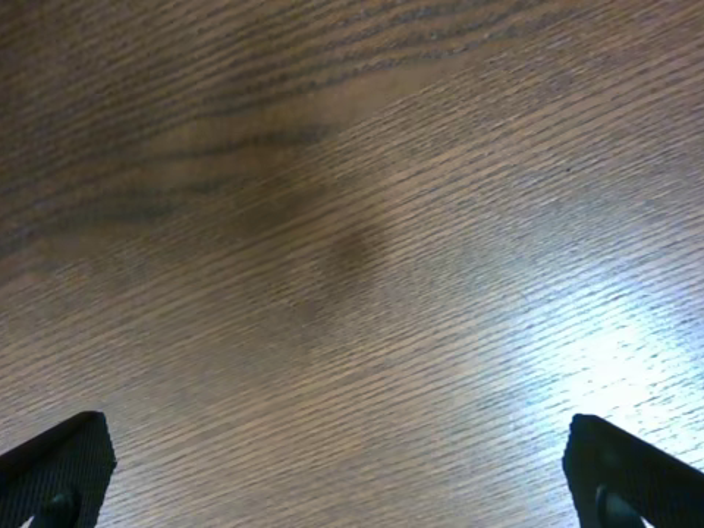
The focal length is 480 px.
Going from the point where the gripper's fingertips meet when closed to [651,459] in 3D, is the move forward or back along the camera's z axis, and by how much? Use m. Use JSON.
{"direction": "back", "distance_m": 0.021}

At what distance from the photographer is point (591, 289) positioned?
0.499ft

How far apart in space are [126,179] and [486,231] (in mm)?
113

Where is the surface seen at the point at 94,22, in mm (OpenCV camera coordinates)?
(-76, -71, 136)

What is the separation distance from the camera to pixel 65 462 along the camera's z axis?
78mm

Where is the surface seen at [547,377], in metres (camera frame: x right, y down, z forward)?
(0.064, 0.037, 0.158)

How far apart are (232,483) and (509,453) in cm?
9.6

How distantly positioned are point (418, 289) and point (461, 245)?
1.9 cm

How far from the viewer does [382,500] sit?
0.166 metres

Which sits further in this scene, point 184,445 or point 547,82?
point 184,445

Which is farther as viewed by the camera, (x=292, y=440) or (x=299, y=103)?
(x=292, y=440)

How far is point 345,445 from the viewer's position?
16.2 cm

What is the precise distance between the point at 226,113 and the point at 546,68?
9.5 centimetres

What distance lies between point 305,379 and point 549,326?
0.264 feet

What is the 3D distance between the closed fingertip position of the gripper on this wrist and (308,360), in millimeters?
63

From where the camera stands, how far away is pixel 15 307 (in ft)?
0.503

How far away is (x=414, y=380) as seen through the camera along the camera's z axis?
0.158 meters

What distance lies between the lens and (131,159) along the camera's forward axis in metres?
0.144

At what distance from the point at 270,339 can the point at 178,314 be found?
31 mm

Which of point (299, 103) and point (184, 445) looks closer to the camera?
point (299, 103)

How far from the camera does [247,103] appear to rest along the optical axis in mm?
141

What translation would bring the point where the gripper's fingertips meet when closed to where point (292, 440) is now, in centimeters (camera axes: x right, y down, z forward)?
(-1.6, 2.6, 6.7)

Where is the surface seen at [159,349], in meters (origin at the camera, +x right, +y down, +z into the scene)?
(-0.064, 0.029, 0.156)

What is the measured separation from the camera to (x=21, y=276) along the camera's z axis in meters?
0.151

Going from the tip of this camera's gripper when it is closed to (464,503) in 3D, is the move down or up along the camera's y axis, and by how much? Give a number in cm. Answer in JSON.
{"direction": "down", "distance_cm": 4.9}
